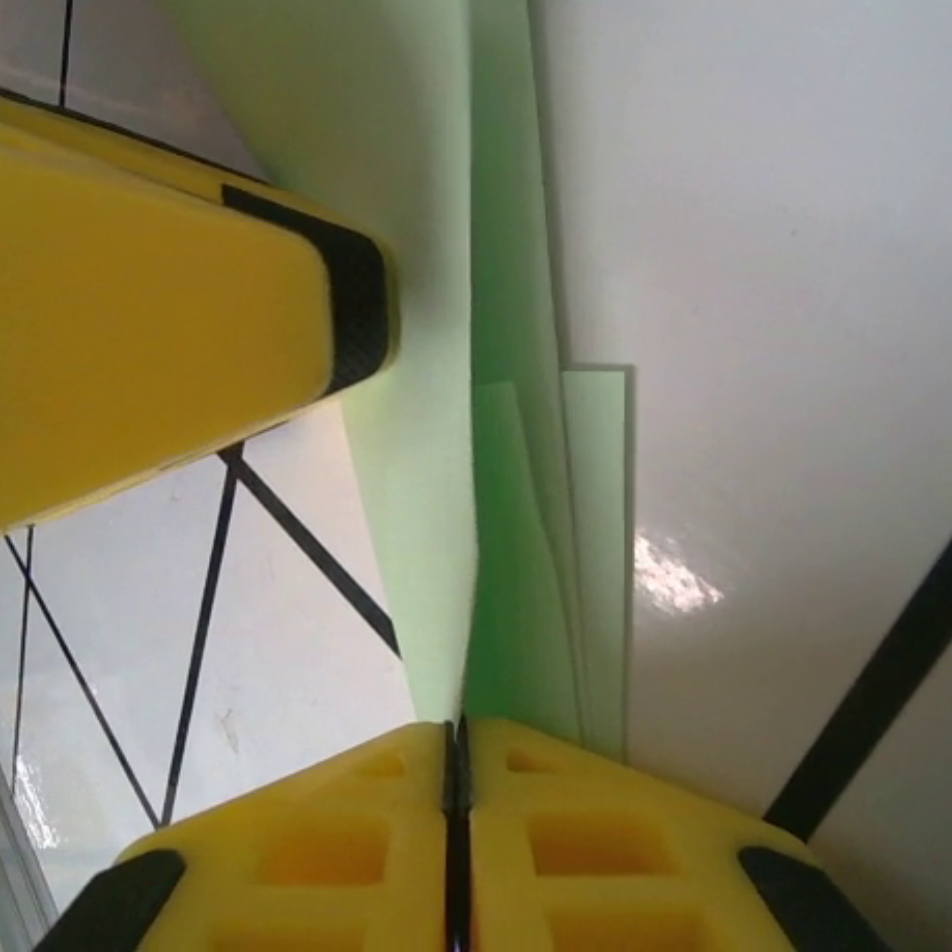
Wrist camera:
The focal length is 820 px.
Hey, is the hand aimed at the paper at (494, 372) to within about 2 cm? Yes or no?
no
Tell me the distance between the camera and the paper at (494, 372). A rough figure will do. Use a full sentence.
The image puts the paper at (494, 372) at a depth of 9 cm.
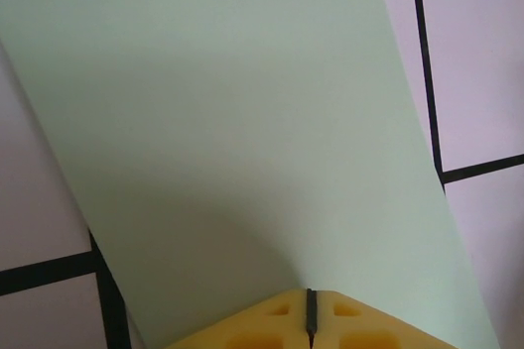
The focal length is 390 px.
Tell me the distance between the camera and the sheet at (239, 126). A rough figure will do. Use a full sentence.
The image puts the sheet at (239, 126) at a depth of 9 cm.
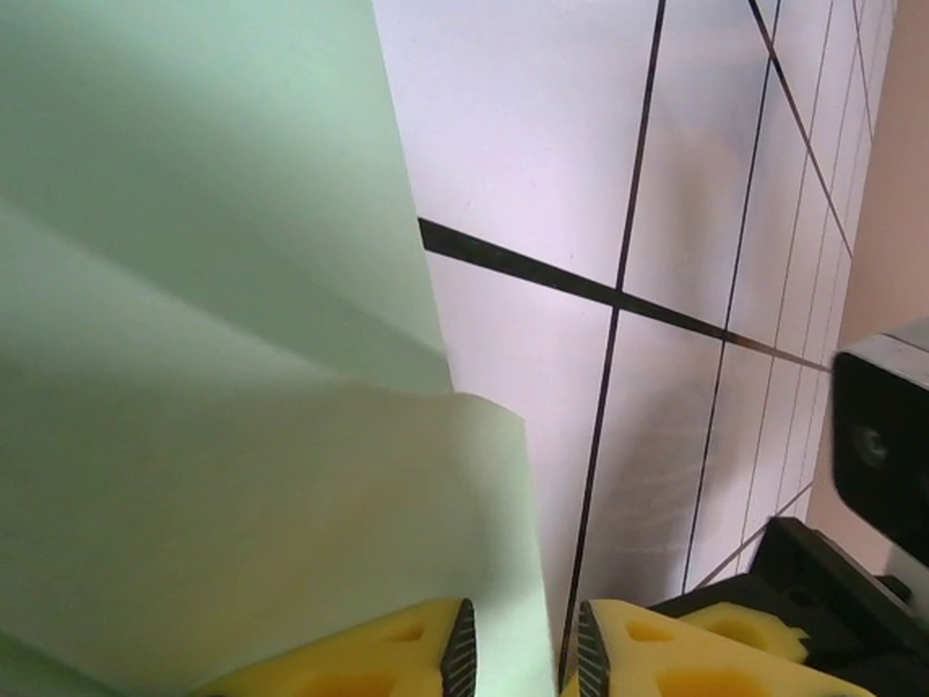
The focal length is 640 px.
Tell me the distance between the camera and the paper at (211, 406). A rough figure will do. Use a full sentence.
The image puts the paper at (211, 406) at a depth of 6 cm.
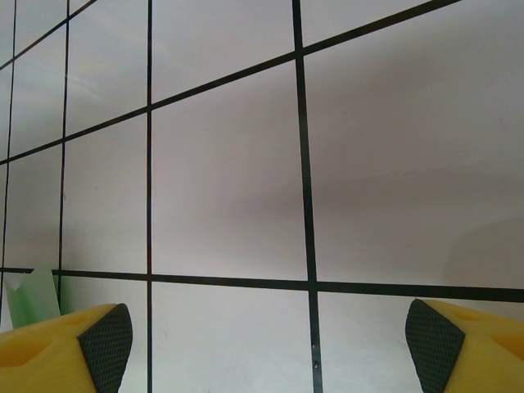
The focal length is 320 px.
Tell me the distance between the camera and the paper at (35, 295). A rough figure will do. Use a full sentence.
The image puts the paper at (35, 295) at a depth of 25 cm.
